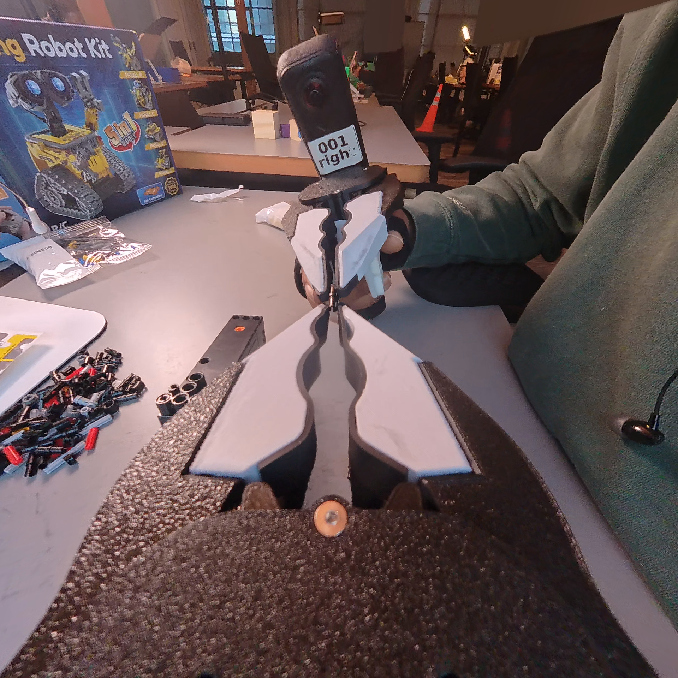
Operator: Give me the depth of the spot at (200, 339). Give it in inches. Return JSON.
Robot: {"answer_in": 11.0}
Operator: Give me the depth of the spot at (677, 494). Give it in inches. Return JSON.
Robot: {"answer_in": 5.7}
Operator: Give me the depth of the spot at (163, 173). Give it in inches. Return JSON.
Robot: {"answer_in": 20.5}
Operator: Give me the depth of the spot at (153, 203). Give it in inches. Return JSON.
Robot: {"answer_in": 20.8}
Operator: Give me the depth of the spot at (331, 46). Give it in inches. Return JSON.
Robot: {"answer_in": 7.1}
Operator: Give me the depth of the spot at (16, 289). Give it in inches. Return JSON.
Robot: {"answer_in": 12.9}
